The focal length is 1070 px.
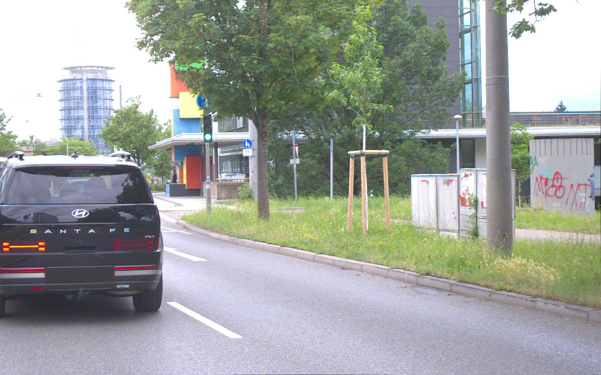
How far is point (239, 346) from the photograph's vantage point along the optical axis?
9.34 m

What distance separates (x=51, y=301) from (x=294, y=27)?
15.7 meters

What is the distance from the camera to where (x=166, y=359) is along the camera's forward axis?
345 inches

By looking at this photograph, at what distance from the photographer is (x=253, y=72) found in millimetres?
26006

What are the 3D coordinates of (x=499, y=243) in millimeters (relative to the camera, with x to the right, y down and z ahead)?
(2952, 880, 15735)

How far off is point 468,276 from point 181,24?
1751cm

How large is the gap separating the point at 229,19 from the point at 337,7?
9.89ft

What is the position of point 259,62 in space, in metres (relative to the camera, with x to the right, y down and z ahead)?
(-0.91, -2.85, 25.27)

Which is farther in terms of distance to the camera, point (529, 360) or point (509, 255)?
point (509, 255)

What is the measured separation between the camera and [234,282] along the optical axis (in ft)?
48.3

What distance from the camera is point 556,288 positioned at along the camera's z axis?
11727 millimetres

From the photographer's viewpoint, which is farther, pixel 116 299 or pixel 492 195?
pixel 492 195

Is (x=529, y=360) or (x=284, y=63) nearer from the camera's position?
(x=529, y=360)

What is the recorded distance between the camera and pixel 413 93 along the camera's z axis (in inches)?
1902

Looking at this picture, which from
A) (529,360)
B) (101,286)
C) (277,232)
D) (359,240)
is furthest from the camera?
(277,232)

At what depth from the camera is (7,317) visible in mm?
10766

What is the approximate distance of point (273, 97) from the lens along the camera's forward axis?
26277mm

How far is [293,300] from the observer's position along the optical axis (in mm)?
12848

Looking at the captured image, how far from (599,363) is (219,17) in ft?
65.1

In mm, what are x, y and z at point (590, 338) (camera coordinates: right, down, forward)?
(2672, 1409, 9828)

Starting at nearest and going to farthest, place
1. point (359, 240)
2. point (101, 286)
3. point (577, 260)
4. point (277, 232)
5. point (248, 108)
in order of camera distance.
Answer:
point (101, 286) → point (577, 260) → point (359, 240) → point (277, 232) → point (248, 108)

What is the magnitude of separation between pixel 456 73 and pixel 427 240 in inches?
1423

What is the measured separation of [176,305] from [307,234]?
9.79 meters
